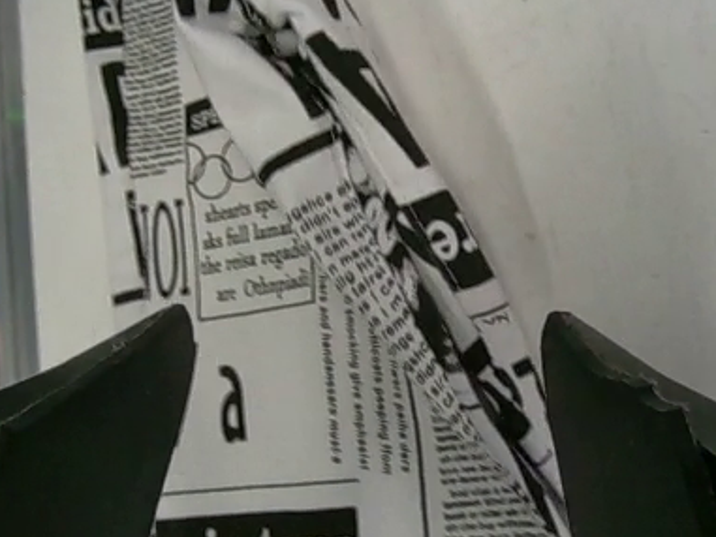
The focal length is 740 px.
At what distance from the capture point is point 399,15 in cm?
30.0

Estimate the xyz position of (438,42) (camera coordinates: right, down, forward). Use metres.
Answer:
(0.032, -0.091, 0.290)

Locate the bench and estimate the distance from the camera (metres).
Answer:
(698, 12), 0.248 metres

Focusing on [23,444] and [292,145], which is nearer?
[23,444]

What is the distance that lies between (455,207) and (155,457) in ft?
0.430

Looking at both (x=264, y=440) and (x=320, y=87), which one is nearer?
(x=320, y=87)

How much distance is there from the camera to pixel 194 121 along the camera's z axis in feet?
1.092

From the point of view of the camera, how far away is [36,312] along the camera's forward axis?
367 mm

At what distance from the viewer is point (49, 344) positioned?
36.0 centimetres

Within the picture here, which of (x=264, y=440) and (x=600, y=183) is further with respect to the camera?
(x=264, y=440)

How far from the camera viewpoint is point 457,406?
24.6 centimetres

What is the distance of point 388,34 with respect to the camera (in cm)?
30.1

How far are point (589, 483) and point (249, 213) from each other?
0.731ft

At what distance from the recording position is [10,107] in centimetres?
40.3

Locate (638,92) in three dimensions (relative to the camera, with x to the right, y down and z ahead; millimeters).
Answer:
(99, -62, 253)

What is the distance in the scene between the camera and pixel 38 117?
0.389 m

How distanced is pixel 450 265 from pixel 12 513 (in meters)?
0.166
